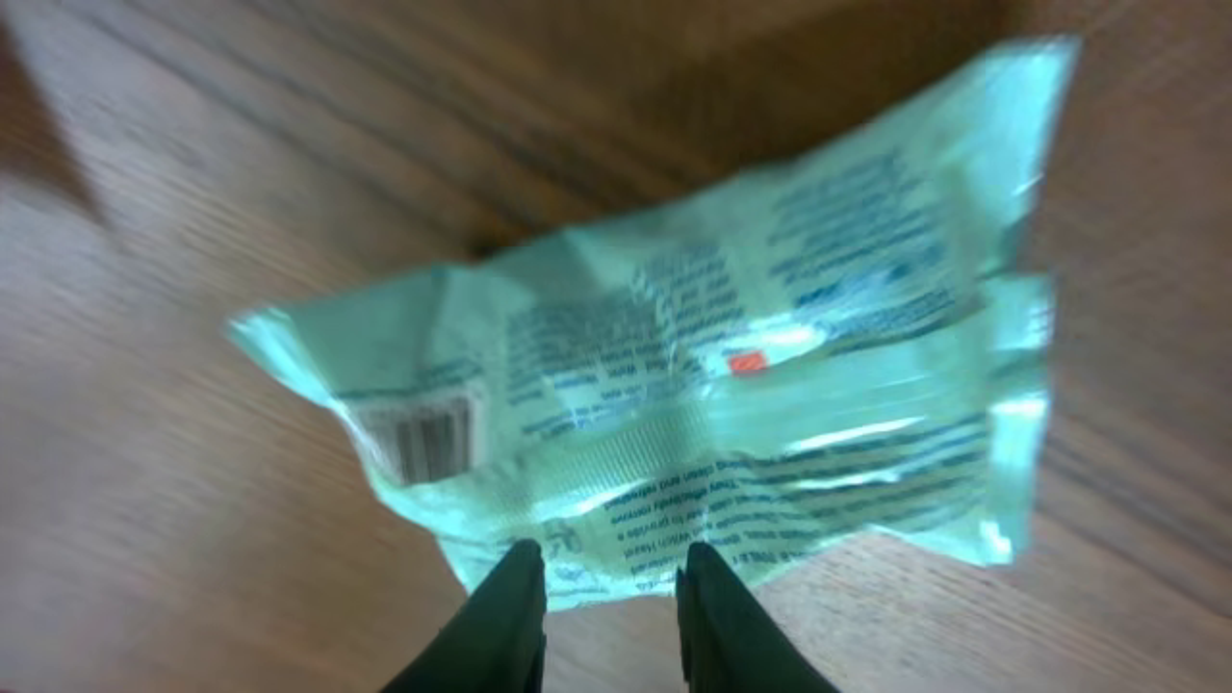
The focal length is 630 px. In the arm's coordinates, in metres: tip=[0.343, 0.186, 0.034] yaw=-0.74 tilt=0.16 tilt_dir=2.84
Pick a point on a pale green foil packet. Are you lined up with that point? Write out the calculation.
Pale green foil packet: at (734, 372)
Where the gripper would land: (627, 477)
Offset right in the picture ≈ 0.018 m
Offset up in the picture ≈ 0.019 m
Picture right, in the arm's axes = (cos(yaw), sin(yaw)) = (cos(-0.74), sin(-0.74)) = (0.738, -0.674)
Picture up, in the arm's axes = (-sin(yaw), cos(yaw)) = (0.674, 0.738)
Move = offset right · picture right + offset up · picture up = 0.018 · (0.738, -0.674) + 0.019 · (0.674, 0.738) = (0.026, 0.002) m
Goal = tip + move = (0.343, 0.186) + (0.026, 0.002) = (0.369, 0.188) m
Distance to move = √(0.026² + 0.002²) = 0.026 m
Lined up (within 0.02 m)? 0.026 ≥ 0.02, so no
